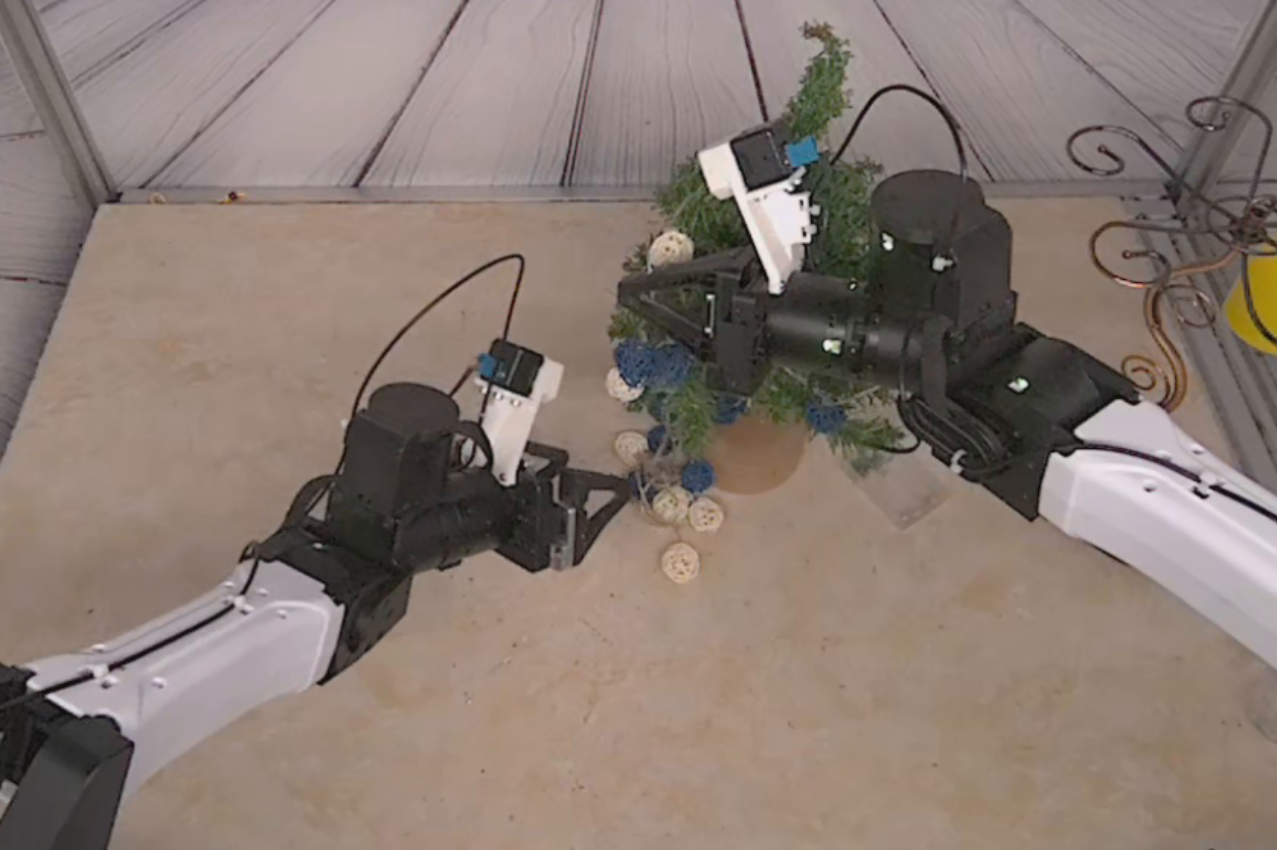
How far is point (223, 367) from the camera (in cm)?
109.9
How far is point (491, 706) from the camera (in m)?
0.886
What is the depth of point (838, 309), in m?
0.636
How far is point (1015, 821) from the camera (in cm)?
82.7
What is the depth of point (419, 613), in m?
0.936
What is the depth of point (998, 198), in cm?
124.8
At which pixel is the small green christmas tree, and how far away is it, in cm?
(758, 440), 97.4 cm
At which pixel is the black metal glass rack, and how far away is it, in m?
(1210, 189), 1.242 m
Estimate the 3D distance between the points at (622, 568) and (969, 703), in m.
0.287
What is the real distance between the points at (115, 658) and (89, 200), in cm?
84.2
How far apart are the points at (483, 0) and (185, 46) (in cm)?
30.0
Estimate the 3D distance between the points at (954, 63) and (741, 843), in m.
0.758
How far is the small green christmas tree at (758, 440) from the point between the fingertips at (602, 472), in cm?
18.1
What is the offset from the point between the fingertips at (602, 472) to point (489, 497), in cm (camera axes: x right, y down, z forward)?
-7.6, 0.0, -9.3
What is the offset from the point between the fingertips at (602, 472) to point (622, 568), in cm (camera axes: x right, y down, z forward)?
1.8, 9.7, 10.2
